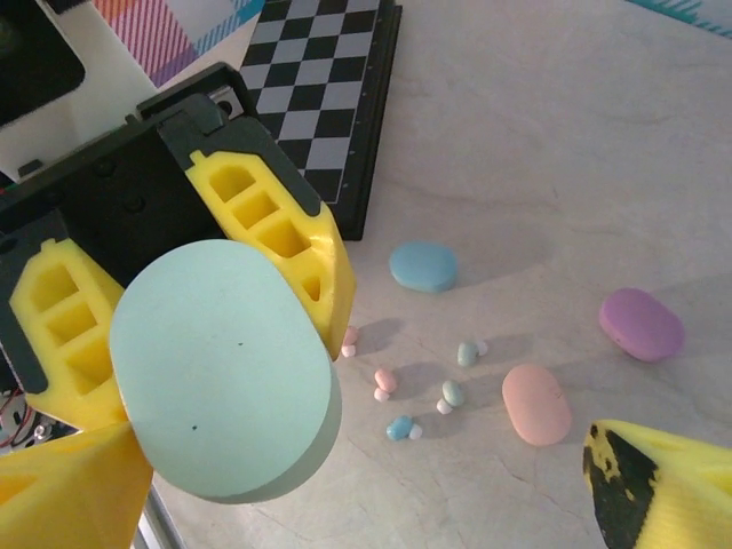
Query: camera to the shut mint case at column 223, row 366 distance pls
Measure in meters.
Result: 0.089 meters
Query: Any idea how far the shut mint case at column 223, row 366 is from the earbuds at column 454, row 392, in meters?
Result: 0.298 meters
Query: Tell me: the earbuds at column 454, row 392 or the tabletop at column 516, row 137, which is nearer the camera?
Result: the earbuds
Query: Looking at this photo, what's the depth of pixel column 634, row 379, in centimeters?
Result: 34.2 centimeters
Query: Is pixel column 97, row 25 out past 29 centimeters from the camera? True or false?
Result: false
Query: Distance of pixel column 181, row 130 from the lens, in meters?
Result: 0.128 meters
